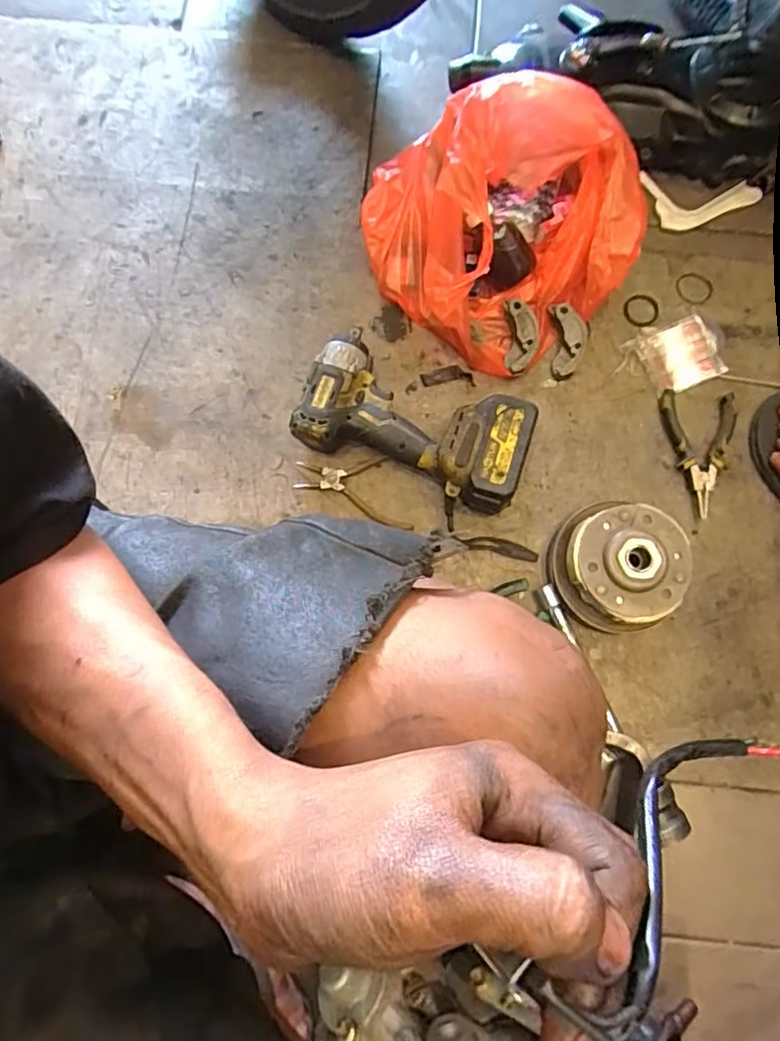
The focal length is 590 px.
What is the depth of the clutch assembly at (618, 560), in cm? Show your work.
Edges: (543, 567), (693, 567)
True size across the view ≈ 16.0 cm
Size in pixels = 693 - 543 = 150 px
Depth = focal length × true size / size in pixels = 590 × 16.0 / 150 = 62.9 cm
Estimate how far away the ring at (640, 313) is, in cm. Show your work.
Edges: (622, 311), (659, 311)
True size across the view ≈ 4.6 cm
Size in pixels = 659 - 622 = 37 px
Depth = focal length × true size / size in pixels = 590 × 4.6 / 37 = 73.4 cm
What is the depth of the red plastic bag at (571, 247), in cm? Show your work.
Edges: (406, 314), (614, 114)
True size across the view ≈ 34.4 cm
Size in pixels = √((614 - 406)² + (314 - 114)²) = 289 px
Depth = focal length × true size / size in pixels = 590 × 34.4 / 289 = 70.2 cm
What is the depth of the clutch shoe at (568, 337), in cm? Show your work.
Edges: (563, 303), (565, 380)
True size across the view ≈ 9.4 cm
Size in pixels = √((565 - 563)² + (380 - 303)²) = 77 px
Depth = focal length × true size / size in pixels = 590 × 9.4 / 77 = 72.0 cm
